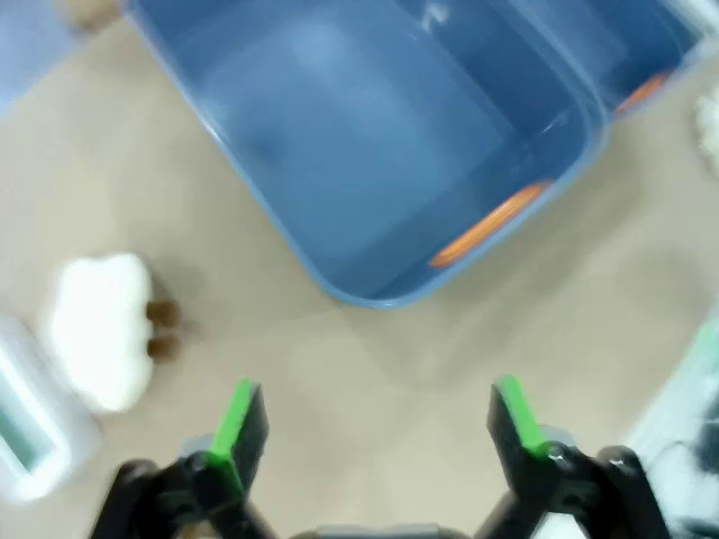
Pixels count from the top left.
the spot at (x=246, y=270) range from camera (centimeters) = 27.3
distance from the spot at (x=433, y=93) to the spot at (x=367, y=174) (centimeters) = 9.0
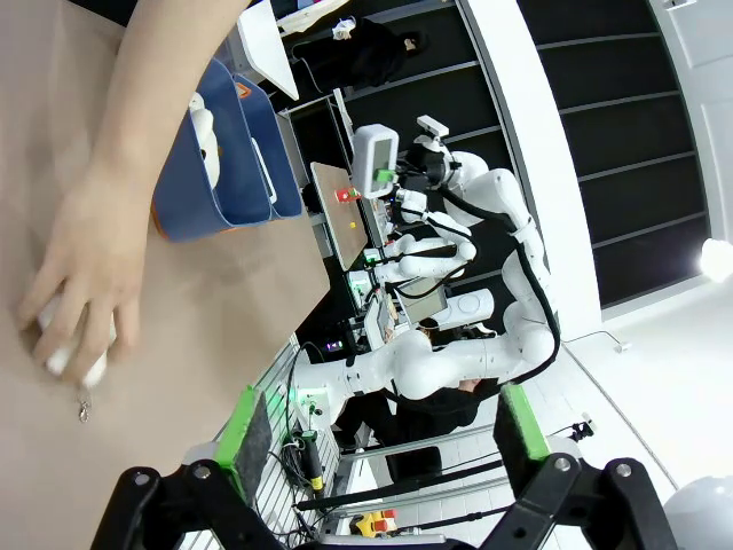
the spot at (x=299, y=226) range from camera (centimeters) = 111.7
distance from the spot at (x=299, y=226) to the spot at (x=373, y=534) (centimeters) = 90.3
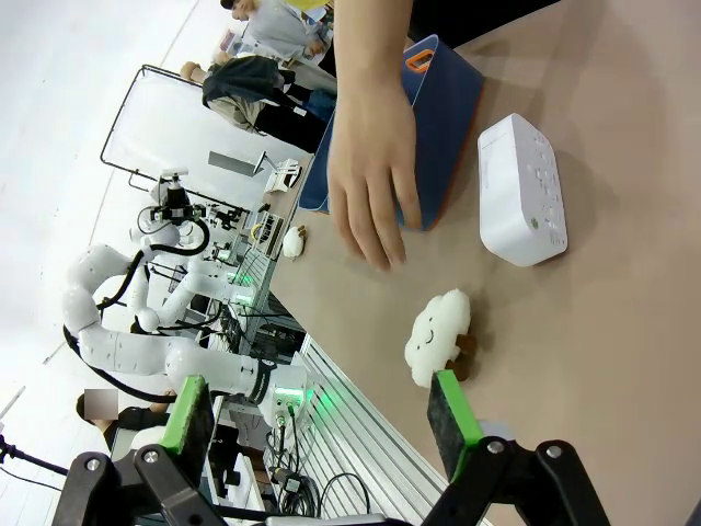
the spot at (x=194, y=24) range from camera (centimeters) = 395.4
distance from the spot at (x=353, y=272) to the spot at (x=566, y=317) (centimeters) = 44.4
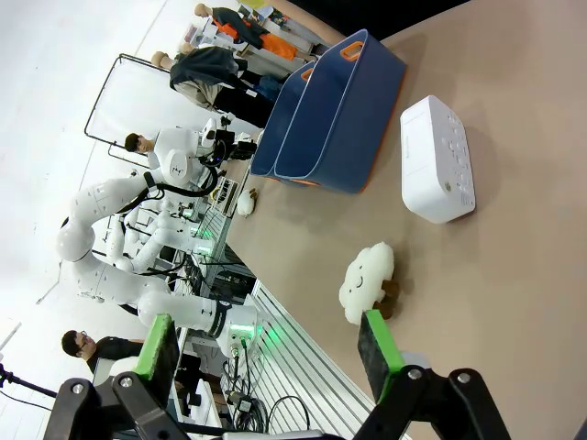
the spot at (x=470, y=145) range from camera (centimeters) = 34.4
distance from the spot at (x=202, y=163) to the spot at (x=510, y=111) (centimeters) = 87.1
